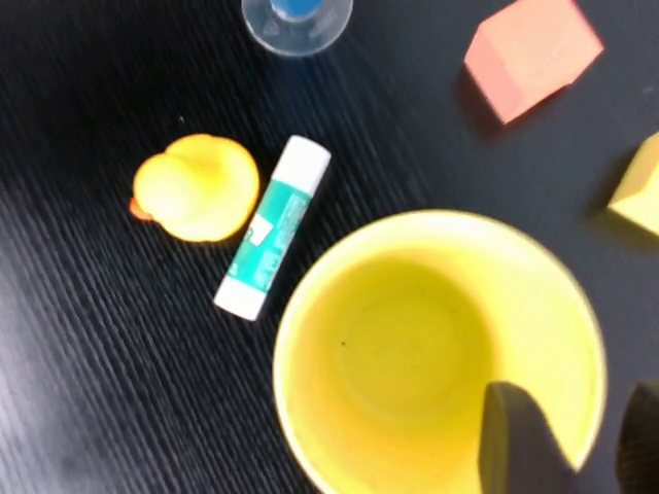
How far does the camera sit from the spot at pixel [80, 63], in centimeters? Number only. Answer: 30.2
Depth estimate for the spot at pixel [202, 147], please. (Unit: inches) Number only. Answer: 11.0
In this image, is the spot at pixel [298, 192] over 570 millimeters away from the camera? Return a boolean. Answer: False
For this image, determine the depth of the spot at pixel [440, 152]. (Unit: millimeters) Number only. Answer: 287
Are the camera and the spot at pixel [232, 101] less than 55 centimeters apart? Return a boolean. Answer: True
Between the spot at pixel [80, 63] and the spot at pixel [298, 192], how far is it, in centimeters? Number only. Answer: 12.5
